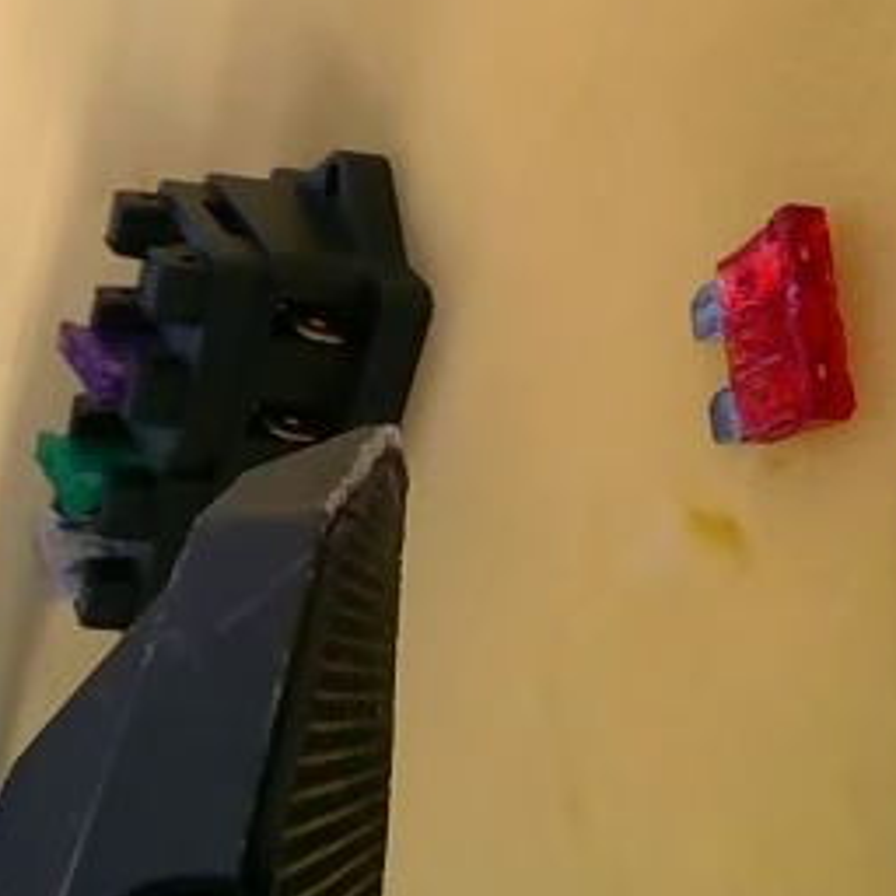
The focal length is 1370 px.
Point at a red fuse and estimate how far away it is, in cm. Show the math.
Location: (771, 302)
Opposite edges: (754, 235), (785, 436)
Size in pixels = √((785 - 754)² + (436 - 235)²) = 203 px
Real size ≈ 1.8 cm
Depth = focal length · real size / size in pixels = 1370 · 1.8 / 203 = 12.1 cm
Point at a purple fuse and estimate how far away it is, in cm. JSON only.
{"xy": [103, 362], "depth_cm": 18.6}
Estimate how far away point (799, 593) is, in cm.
11.8
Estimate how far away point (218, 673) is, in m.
0.066
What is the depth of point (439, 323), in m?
0.184
